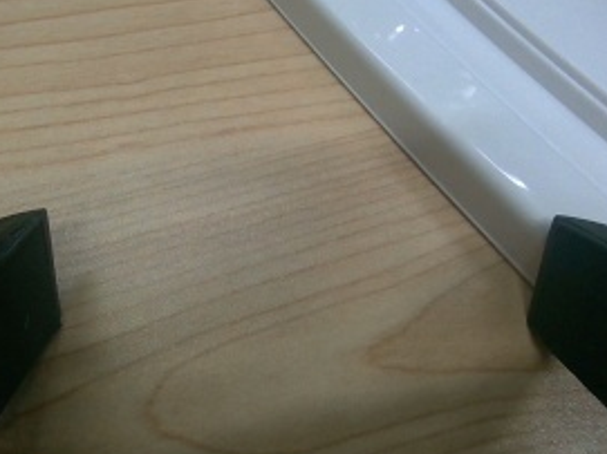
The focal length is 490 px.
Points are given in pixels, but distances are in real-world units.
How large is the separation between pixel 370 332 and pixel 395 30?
0.243 ft

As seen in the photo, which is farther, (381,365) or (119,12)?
(119,12)

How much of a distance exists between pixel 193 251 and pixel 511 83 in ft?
0.277

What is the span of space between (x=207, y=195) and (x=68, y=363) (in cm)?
4.5

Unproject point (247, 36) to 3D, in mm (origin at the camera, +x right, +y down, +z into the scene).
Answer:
(-15, -51, 128)

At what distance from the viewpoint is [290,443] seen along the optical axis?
3.61 inches

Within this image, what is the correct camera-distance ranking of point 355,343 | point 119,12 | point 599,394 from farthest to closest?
point 119,12 > point 355,343 > point 599,394

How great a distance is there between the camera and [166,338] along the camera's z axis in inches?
3.78

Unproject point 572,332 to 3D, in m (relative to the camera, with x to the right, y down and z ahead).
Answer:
(0.043, 0.017, 0.084)

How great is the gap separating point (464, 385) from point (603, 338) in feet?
0.097

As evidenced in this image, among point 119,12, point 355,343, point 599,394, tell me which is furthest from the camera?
point 119,12

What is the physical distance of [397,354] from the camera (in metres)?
0.101

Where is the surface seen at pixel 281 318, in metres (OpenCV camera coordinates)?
(-0.005, 0.019, 0.100)

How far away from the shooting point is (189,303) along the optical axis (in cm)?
9.9

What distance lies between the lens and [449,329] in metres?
0.104

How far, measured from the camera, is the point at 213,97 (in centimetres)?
12.0

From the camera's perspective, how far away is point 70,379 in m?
0.091

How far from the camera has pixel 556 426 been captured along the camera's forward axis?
99 mm

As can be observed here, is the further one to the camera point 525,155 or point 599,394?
point 525,155

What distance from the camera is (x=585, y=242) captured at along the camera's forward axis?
0.079 meters

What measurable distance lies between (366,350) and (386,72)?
0.211ft

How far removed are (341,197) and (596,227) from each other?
0.160 ft

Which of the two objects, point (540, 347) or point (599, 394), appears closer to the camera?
point (599, 394)
